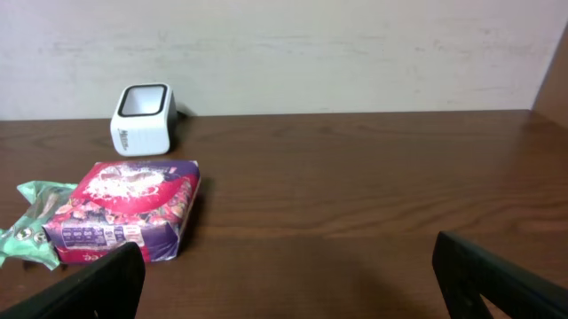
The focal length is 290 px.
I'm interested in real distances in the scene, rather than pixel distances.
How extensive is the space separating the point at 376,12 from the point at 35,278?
2.009 feet

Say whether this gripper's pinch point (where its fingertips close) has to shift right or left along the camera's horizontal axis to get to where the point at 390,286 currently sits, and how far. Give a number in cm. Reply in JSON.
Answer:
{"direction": "right", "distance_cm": 10.1}

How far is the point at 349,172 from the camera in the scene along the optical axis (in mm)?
426

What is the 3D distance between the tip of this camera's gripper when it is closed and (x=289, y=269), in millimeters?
204

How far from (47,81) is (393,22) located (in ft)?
2.248

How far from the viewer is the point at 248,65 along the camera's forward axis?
1.845 ft

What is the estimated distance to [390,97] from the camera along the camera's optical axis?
601 mm

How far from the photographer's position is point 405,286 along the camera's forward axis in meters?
0.265

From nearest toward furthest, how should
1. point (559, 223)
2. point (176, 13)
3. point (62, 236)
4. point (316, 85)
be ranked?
point (62, 236)
point (559, 223)
point (176, 13)
point (316, 85)

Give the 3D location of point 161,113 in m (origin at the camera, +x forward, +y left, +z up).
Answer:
(0.459, 0.192, 0.071)

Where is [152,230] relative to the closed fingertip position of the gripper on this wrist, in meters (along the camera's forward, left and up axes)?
(0.174, 0.121, -0.033)

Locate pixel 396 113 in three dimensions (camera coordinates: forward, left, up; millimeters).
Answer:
(607, -243, 94)

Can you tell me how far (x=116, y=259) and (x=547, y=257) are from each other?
38.5cm

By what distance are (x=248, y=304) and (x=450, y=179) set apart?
0.325m

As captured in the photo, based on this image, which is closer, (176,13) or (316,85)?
(176,13)

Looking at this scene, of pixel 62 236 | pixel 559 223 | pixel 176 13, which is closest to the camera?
pixel 62 236

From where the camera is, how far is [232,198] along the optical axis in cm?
38.0

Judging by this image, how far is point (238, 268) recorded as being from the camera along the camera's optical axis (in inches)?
11.27

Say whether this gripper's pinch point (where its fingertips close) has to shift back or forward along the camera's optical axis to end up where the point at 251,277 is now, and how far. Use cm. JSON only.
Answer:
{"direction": "forward", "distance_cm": 18.2}

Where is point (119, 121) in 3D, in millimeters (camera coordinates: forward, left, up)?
(447, 253, 57)

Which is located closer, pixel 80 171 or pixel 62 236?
pixel 62 236

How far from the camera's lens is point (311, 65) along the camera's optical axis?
22.21 inches

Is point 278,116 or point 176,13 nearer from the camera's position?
point 176,13

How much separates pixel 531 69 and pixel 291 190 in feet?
1.862

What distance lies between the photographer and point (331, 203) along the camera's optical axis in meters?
0.367

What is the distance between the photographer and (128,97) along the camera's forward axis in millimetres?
488

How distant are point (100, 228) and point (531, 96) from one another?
0.797 m
